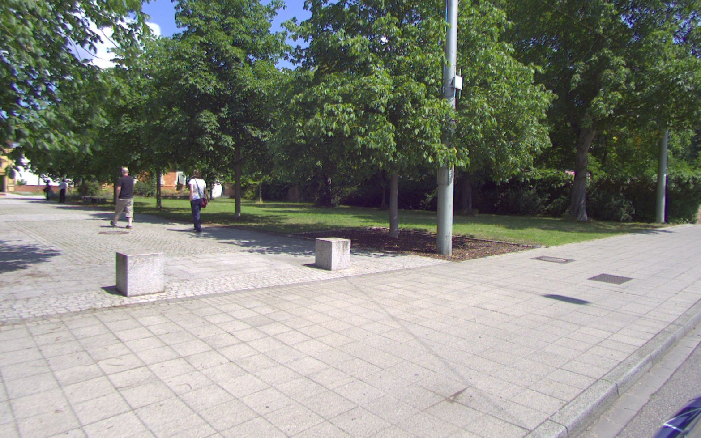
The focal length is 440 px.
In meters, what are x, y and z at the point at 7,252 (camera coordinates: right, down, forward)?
(-6.62, 0.63, 8.19)

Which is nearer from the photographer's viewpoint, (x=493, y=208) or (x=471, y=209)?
(x=471, y=209)

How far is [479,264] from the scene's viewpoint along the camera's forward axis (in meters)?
9.06

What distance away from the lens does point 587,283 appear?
7.39 metres

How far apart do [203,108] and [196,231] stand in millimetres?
5038

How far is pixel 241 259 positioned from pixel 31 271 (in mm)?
3383

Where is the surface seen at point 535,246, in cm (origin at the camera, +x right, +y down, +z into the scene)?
(491, 71, 1227)

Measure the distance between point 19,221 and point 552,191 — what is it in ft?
86.9

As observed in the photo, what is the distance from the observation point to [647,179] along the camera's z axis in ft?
77.7

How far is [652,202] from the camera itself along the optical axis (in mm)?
23729

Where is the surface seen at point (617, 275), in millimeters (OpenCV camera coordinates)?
(4658, 945, 8134)

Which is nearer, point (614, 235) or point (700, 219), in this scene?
point (614, 235)

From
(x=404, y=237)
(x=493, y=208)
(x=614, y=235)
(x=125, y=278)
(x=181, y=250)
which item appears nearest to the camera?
(x=125, y=278)

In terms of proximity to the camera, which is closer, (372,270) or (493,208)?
(372,270)

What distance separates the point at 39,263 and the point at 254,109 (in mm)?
10406

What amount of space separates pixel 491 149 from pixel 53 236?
11.0 m

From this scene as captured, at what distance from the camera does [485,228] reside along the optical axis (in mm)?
15701

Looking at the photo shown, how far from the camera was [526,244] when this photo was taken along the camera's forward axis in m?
13.5

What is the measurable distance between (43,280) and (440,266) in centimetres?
654

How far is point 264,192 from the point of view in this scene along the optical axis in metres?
47.7

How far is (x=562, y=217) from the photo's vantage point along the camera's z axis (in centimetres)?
2379

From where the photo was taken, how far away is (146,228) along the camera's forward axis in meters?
13.1

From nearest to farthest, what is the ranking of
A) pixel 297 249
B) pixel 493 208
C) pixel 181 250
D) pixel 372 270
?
pixel 372 270, pixel 181 250, pixel 297 249, pixel 493 208
